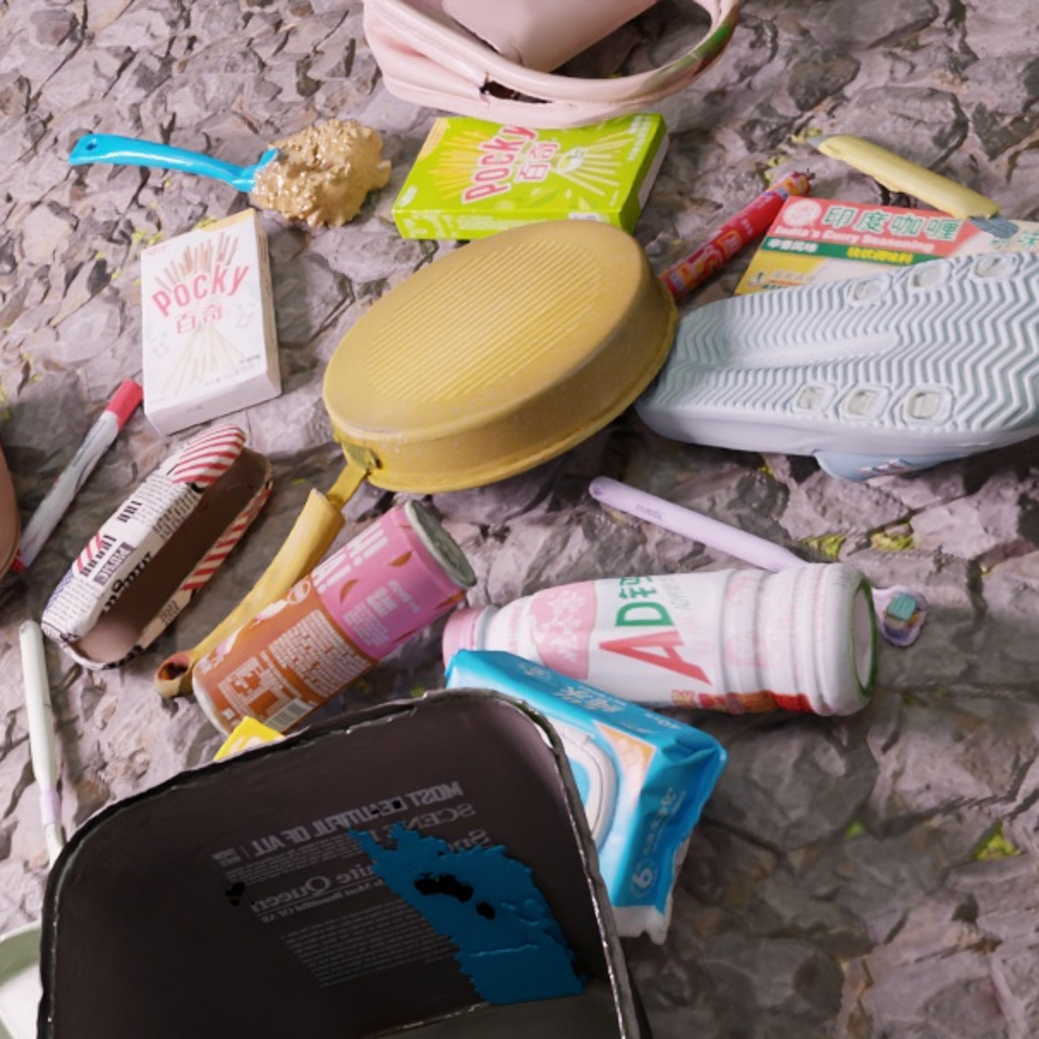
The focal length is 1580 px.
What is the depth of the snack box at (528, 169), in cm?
97.6
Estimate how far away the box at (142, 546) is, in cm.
89.7
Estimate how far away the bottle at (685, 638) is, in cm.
73.8
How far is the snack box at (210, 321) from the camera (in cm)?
101.6
